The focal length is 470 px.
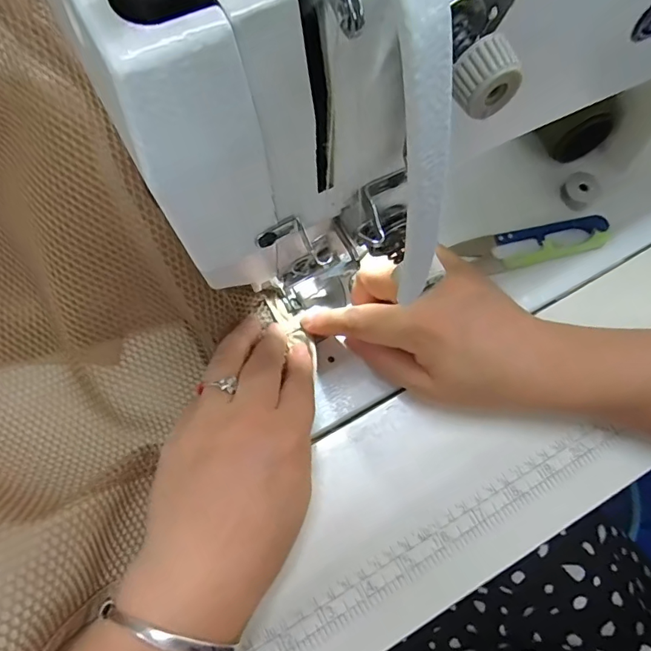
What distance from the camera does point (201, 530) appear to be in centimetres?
20.0

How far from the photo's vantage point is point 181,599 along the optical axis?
0.191 metres

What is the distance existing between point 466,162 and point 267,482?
0.288m

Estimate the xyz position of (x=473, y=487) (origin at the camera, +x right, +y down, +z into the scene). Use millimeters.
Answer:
(90, 98, 269)

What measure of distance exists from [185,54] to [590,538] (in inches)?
18.63

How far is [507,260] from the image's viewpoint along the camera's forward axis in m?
0.320

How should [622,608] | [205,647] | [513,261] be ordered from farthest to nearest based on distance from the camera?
1. [622,608]
2. [513,261]
3. [205,647]

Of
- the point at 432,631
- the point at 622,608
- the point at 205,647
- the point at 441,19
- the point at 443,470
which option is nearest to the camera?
the point at 441,19

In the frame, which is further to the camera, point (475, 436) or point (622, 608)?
point (622, 608)

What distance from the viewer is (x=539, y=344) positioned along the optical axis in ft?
0.849

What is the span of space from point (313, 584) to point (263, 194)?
0.215 metres

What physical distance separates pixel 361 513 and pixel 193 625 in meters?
0.110

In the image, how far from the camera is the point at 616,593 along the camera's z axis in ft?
1.256

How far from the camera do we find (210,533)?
0.199m

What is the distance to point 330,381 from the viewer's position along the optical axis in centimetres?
29.8

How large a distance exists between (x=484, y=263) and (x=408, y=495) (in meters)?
0.165

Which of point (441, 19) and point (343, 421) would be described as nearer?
point (441, 19)

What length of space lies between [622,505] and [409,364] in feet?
2.126

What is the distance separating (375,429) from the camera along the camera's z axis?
11.16 inches

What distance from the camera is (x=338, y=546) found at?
0.261 m

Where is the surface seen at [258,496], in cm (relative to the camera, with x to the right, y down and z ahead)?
(-2.9, 7.6, 20.4)

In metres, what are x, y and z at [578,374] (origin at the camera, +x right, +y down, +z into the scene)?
(0.146, 0.029, 0.257)
